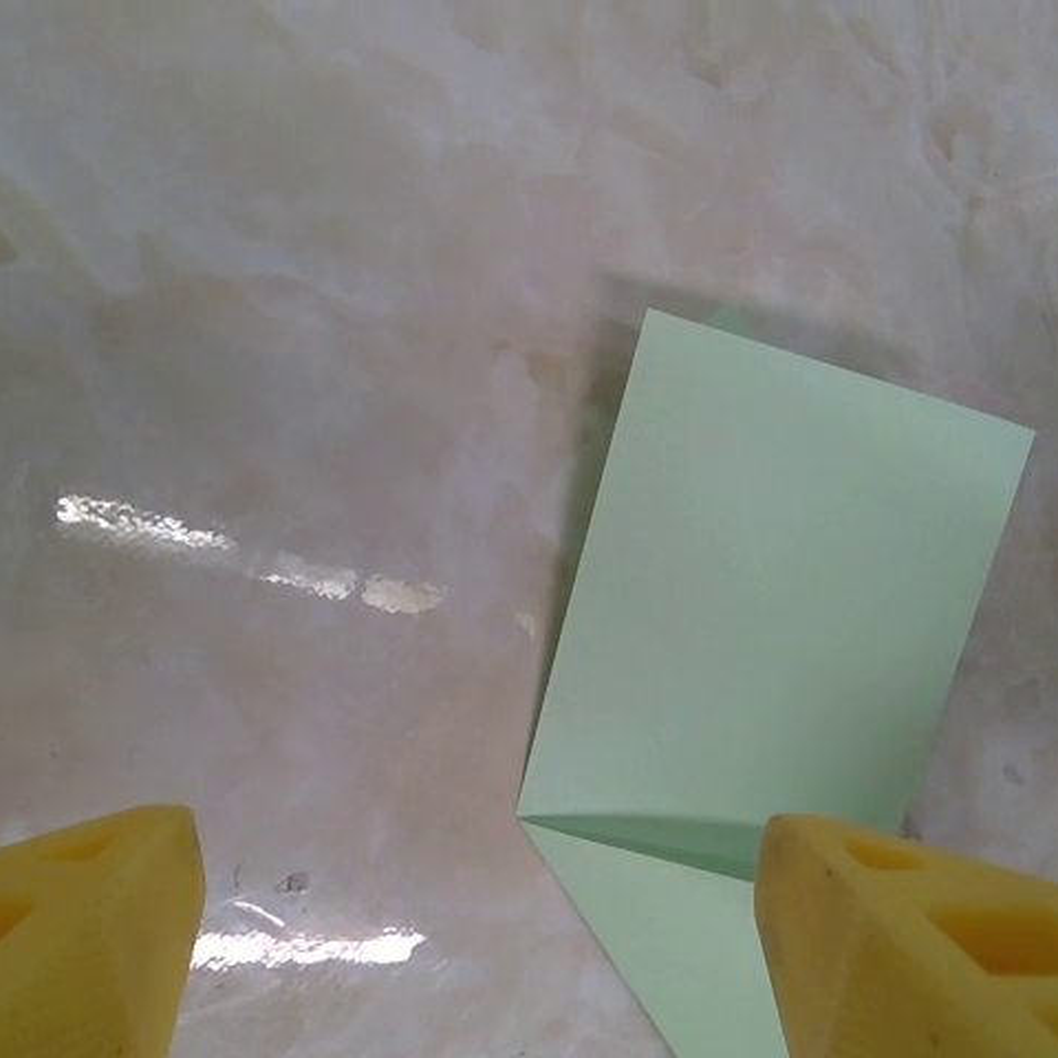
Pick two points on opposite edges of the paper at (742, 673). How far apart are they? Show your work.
Actual size ≈ 13.8 cm
Edge pixels: (637, 994), (842, 372)
Size in the image = √((842 - 637)² + (994 - 372)²) = 655 px
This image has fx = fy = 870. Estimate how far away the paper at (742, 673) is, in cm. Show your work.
Depth = focal length · actual size / size in the image = 870 · 13.8 / 655 = 18.3 cm
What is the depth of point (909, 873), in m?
0.075
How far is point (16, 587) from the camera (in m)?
0.121
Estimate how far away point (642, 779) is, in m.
0.178
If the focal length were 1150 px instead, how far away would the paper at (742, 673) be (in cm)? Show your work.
Depth = focal length · actual size / size in the image = 1150 · 13.8 / 655 = 24.2 cm
